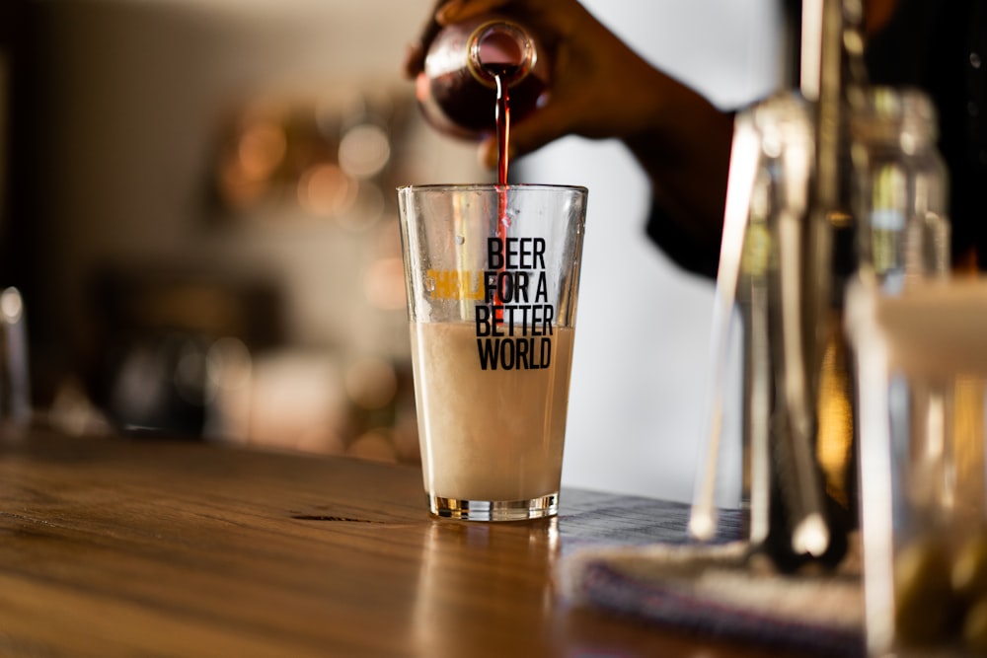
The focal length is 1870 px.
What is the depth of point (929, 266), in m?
0.69
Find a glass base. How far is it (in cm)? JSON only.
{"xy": [493, 508], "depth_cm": 84.3}
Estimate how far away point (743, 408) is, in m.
0.69
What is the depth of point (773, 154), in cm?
67.5
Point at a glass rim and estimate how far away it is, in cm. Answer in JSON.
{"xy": [492, 186], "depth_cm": 83.0}
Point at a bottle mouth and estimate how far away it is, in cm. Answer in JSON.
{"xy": [500, 53], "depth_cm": 90.2}
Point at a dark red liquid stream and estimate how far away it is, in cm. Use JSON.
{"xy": [503, 151], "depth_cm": 90.2}
